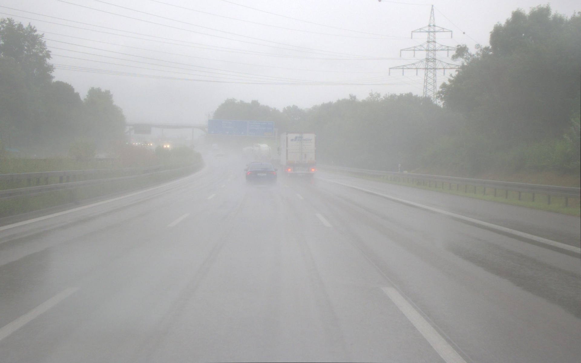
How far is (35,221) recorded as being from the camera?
25576 millimetres

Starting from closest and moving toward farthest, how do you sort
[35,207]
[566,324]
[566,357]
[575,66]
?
[566,357] → [566,324] → [35,207] → [575,66]

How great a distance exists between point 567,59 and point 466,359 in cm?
5117

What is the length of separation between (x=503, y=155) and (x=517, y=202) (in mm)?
27708

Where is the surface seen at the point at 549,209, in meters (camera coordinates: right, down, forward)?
(8.25, 0.99, 32.72)

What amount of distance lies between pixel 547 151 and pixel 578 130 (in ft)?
18.2

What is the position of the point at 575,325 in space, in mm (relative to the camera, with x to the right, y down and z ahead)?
(2695, 1373, 9739)

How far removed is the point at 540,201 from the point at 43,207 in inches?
644

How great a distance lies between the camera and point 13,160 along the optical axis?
3531 centimetres

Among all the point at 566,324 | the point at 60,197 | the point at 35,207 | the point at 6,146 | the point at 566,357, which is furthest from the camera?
the point at 6,146

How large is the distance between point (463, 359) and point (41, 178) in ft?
86.5

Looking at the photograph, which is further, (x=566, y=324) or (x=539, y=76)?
(x=539, y=76)

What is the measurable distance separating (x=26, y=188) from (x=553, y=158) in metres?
30.5

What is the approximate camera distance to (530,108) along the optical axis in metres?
64.7

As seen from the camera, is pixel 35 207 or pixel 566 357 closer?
pixel 566 357

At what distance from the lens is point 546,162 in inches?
2078

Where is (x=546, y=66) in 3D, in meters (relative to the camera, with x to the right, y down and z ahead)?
(14.09, -6.04, 56.62)

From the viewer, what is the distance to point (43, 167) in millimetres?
35577

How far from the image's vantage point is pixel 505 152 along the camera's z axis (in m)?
64.6

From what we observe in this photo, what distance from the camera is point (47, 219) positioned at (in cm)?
2647

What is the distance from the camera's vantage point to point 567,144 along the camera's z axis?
1971 inches

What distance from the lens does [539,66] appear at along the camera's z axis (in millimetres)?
56814

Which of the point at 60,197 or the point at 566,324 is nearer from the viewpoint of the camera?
the point at 566,324
